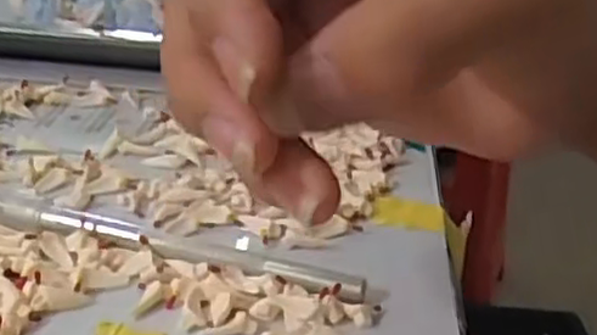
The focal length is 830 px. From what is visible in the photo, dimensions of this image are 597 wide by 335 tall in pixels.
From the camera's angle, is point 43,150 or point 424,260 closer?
point 424,260

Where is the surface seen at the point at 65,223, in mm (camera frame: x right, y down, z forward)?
(-72, 17, 256)

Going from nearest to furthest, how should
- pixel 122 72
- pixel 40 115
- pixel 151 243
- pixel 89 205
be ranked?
1. pixel 151 243
2. pixel 89 205
3. pixel 40 115
4. pixel 122 72

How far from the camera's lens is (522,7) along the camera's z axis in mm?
155

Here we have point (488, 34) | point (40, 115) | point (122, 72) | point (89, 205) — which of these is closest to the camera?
point (488, 34)

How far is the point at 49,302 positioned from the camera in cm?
22.1

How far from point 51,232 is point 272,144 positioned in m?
0.12

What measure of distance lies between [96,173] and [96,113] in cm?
7.4

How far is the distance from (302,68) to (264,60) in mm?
12

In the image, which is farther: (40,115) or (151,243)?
(40,115)

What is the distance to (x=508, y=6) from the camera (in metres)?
0.15

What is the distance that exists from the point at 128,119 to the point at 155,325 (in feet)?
0.49

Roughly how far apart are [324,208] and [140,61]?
258 millimetres

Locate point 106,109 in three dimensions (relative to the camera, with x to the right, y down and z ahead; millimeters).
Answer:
(-85, -26, 365)

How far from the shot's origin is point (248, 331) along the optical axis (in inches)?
8.61

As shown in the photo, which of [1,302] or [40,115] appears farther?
[40,115]

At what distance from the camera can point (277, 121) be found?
0.15 metres

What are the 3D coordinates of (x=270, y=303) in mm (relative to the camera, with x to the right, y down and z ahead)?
(-8, 37, 227)

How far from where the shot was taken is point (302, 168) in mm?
159

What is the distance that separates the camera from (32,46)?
39.7cm

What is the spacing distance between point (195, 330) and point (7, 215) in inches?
3.11

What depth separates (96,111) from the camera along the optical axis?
0.36 meters

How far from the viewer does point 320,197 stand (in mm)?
157
